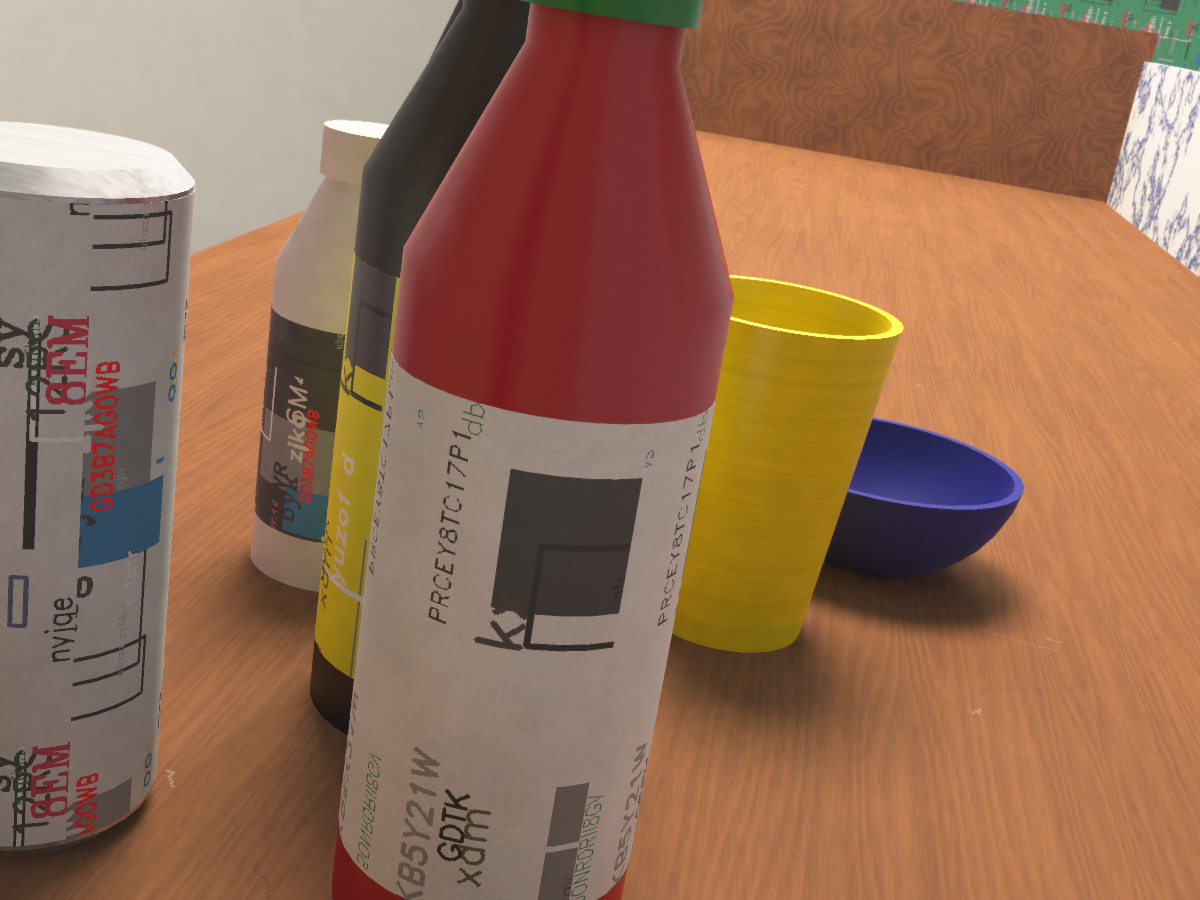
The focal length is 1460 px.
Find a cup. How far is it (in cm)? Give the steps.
Pixel: (779, 459)
Edge pixels: (760, 651), (818, 289)
Span in pixels = √((818 - 760)² + (651 - 289)²) = 367 px
Physical span ≈ 10.9 cm
Depth = focal length × physical span / span in pixels = 1460 × 10.9 / 367 = 43.4 cm
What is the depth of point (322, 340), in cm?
39.2
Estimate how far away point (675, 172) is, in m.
0.236
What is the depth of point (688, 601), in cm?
41.7
